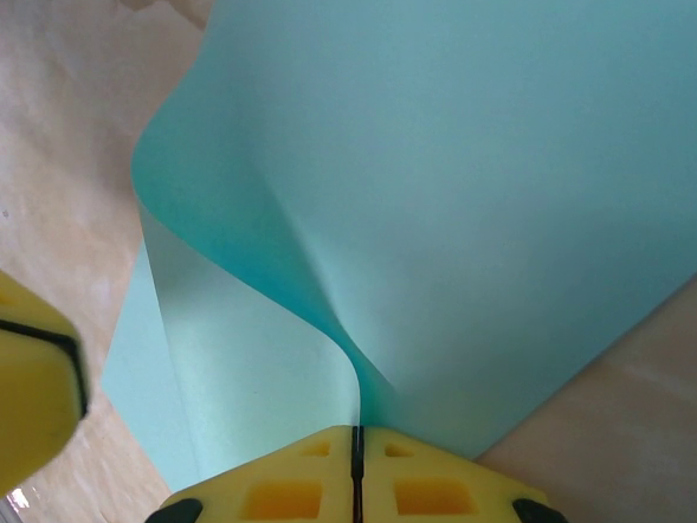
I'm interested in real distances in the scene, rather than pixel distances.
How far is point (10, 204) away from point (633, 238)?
8.0 inches
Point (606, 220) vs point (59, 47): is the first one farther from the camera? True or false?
false
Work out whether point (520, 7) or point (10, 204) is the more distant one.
point (10, 204)
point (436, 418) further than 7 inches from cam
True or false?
false
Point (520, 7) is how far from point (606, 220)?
1.2 inches
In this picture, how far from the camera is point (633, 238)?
2.4 inches
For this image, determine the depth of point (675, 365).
2.3 inches
